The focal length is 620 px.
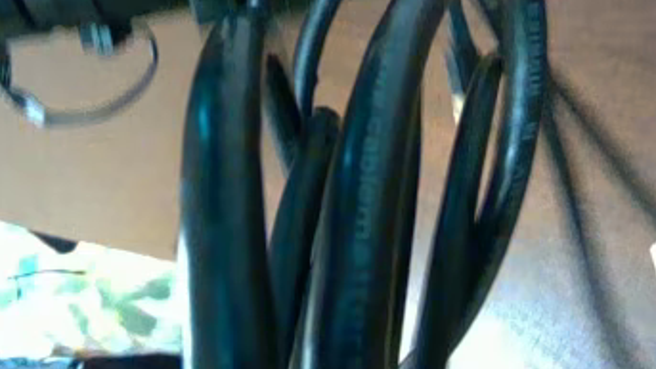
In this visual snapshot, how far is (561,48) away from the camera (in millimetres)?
335

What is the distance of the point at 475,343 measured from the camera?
32.8 centimetres

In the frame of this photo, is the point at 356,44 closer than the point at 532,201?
No

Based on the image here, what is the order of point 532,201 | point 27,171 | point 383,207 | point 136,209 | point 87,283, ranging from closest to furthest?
1. point 383,207
2. point 532,201
3. point 27,171
4. point 136,209
5. point 87,283

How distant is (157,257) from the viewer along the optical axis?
0.997m

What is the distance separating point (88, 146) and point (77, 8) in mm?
779

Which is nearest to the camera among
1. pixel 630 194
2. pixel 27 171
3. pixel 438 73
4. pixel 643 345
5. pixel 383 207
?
pixel 383 207

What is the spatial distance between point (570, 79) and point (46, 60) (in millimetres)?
770

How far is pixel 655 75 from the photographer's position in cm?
27.9

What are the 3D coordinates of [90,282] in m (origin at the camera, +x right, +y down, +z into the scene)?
(-1.032, 0.424, 2.623)

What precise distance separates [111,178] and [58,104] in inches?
5.34

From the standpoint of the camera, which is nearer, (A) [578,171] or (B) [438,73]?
(A) [578,171]

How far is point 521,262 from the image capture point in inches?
12.42

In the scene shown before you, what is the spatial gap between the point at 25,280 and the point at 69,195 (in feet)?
6.082

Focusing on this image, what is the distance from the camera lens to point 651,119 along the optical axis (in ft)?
0.899

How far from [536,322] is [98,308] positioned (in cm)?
264.0

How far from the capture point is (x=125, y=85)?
920mm

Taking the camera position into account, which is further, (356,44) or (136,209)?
(136,209)

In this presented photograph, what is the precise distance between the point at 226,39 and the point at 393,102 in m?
0.022

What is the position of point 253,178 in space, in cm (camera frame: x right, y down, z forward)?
(-0.8, -0.1, 6.8)

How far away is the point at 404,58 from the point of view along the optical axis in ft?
0.272

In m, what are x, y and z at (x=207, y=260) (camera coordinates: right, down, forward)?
(-0.012, 0.008, 0.062)

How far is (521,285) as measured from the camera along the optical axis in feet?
1.022
